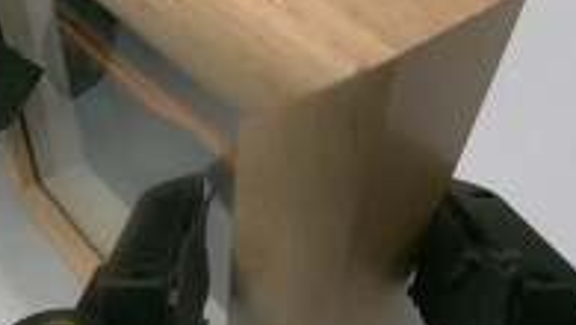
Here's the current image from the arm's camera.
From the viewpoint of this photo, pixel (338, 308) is 8 cm away.
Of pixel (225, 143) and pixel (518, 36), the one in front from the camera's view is pixel (225, 143).
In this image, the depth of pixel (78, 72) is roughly 12 cm.
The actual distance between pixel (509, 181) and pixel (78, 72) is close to 14 cm.
